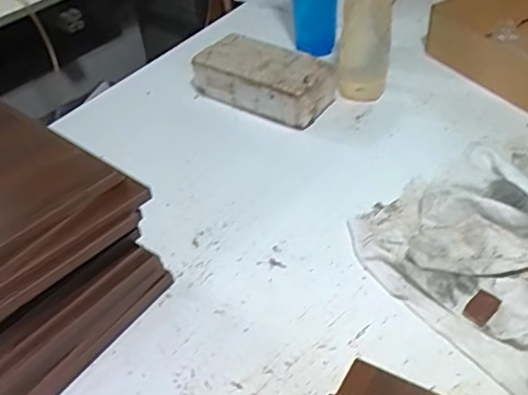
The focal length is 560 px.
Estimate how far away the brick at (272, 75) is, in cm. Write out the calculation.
Edge pixels: (194, 55), (331, 103)
Physical size ≈ 22.4 cm
Size in the image = sqrt((331 - 194)^2 + (103 - 55)^2) = 145 px
Depth = focal length * physical size / size in the image = 560 * 22.4 / 145 = 86.5 cm
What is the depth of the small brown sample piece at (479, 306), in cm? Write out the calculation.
Edge pixels: (492, 294), (470, 321)
Physical size ≈ 3.5 cm
Size in the image = sqrt((492 - 470)^2 + (321 - 294)^2) = 35 px
Depth = focal length * physical size / size in the image = 560 * 3.5 / 35 = 56.0 cm
